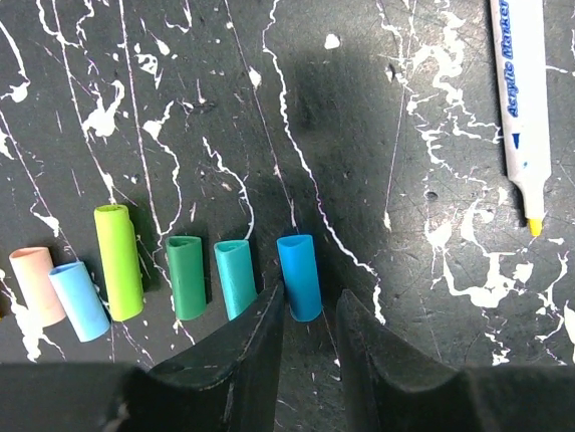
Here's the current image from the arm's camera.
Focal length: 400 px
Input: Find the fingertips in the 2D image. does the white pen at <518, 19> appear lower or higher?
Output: The white pen at <518, 19> is higher in the 2D image.
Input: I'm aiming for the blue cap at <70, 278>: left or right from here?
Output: Pretty sure it's left.
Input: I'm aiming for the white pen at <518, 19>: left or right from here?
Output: Pretty sure it's right.
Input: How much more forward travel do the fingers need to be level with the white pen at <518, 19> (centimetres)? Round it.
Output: About 4 centimetres, forward only.
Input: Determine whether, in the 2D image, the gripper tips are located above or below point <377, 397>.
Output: The gripper tips appear above point <377, 397> in the 2D image.
